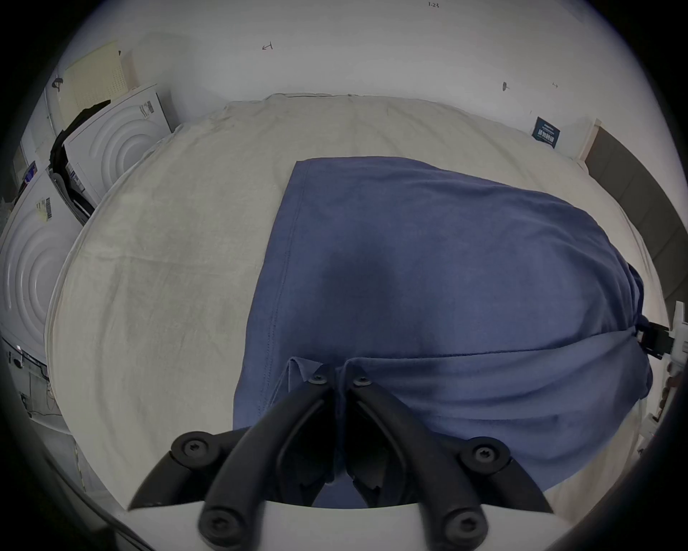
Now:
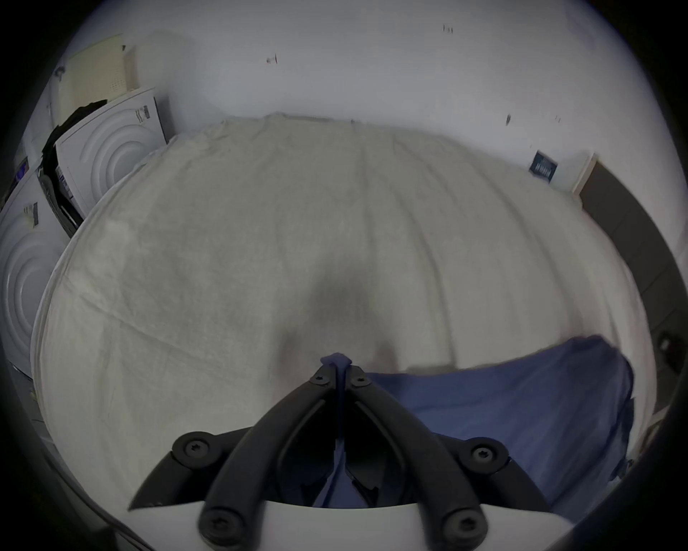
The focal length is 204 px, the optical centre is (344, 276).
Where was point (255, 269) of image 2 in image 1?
[255, 196]
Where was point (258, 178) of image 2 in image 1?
[260, 139]
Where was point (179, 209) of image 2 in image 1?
[190, 171]
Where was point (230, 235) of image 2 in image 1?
[235, 178]
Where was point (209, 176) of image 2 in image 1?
[216, 145]
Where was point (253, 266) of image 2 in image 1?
[254, 194]
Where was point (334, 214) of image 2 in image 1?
[326, 154]
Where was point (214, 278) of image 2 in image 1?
[220, 207]
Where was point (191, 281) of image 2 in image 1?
[200, 214]
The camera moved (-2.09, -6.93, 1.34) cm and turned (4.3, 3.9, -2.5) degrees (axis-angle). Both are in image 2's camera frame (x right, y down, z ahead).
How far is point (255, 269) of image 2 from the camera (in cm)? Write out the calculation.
Same point in image 1: (255, 196)
Lens distortion: too large to triangulate
Depth: about 18.1 cm
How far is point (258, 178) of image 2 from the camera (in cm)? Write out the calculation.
Same point in image 1: (260, 139)
Lens distortion: too large to triangulate
Depth: about 27.9 cm
